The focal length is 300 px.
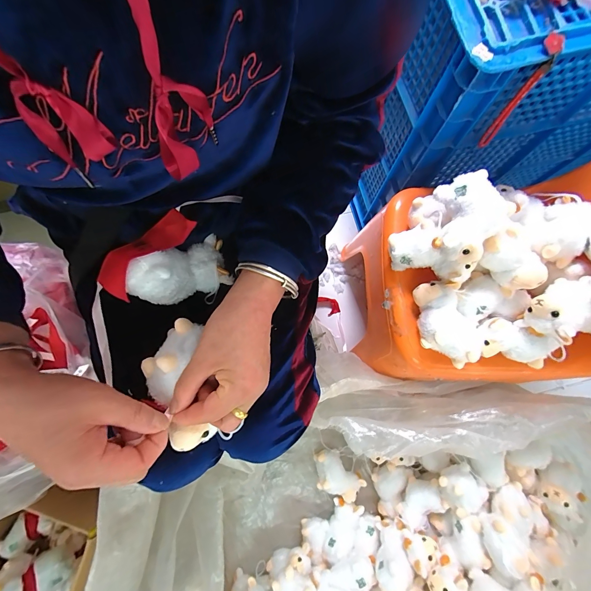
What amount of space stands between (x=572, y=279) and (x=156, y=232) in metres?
0.556

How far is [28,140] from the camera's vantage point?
203 millimetres

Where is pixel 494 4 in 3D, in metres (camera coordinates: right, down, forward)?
(0.226, -0.329, 0.337)

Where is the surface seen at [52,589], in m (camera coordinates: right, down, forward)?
(-0.474, 0.574, 0.580)

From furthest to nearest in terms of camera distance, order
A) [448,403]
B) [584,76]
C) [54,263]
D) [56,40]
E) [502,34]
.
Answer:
[448,403] → [54,263] → [584,76] → [502,34] → [56,40]

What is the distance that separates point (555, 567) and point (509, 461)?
162 mm

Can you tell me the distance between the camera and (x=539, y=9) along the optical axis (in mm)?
333

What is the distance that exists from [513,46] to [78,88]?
16.90 inches

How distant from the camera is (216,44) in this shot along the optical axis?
0.179m

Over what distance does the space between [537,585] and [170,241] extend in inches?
29.34

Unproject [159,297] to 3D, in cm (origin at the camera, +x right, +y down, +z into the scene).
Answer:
(-14.6, 0.2, 32.1)

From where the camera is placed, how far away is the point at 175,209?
320mm

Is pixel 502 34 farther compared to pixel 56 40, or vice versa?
pixel 502 34

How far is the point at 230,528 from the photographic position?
2.273 ft

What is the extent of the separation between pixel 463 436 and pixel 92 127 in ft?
2.094

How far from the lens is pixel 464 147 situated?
499mm

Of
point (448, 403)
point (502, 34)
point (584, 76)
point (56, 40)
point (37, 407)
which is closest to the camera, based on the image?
point (56, 40)

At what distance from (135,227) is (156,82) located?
201 millimetres

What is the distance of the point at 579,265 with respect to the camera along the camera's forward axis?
41.9cm

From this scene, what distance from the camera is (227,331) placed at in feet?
0.872

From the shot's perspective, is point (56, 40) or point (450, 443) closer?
point (56, 40)

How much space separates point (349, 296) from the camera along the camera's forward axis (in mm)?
814

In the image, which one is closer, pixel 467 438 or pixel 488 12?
pixel 488 12
